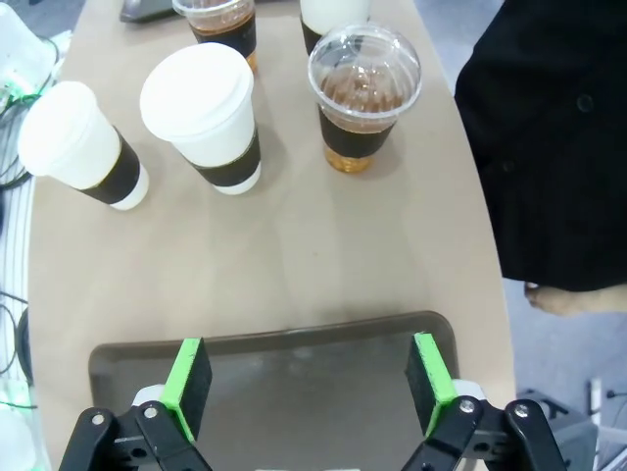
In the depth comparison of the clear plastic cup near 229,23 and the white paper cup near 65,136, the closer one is the white paper cup.
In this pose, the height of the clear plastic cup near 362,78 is 17.5 cm.
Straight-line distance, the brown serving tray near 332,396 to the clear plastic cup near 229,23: 39.4 cm.
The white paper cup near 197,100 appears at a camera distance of 22.6 cm.
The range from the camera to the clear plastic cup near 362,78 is 23.3 cm.
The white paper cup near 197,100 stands 17.0 cm high.
